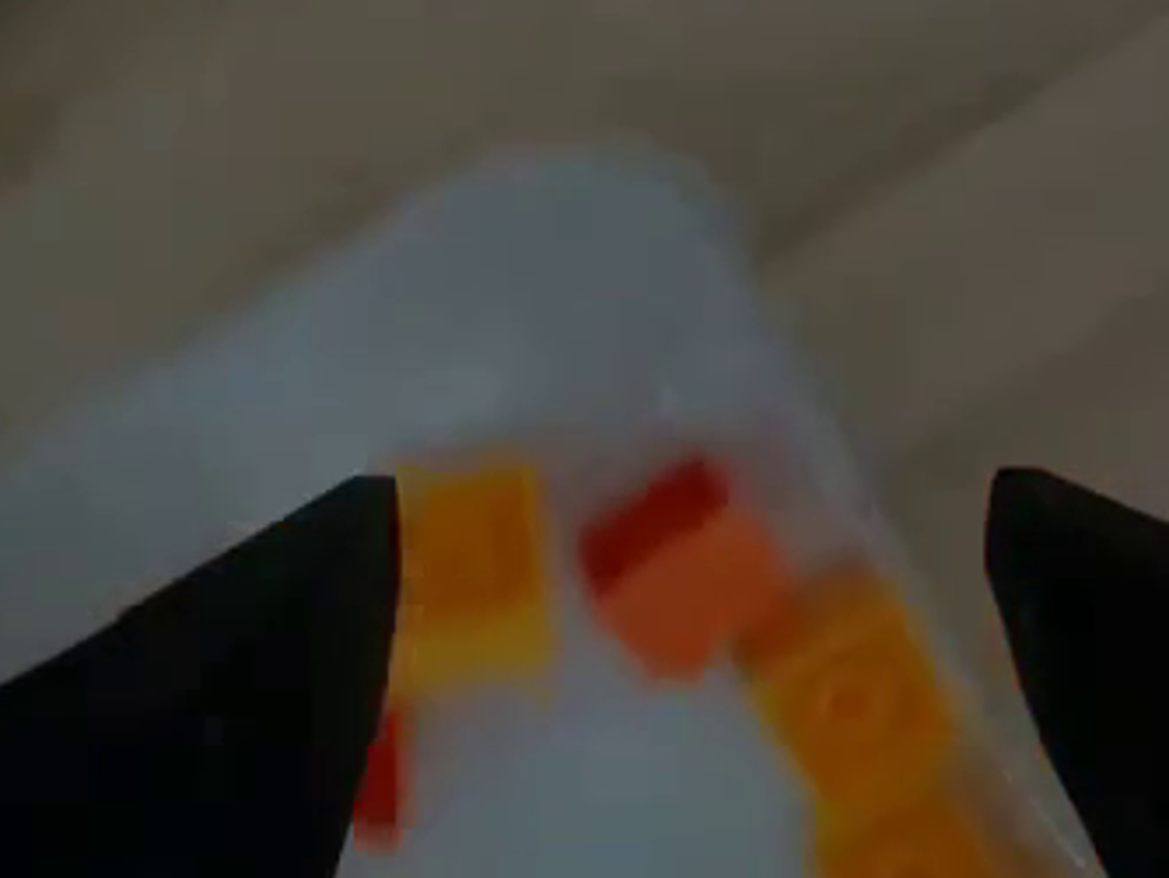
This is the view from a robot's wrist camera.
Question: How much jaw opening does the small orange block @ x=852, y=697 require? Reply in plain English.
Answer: Looks like 0.028 meters.

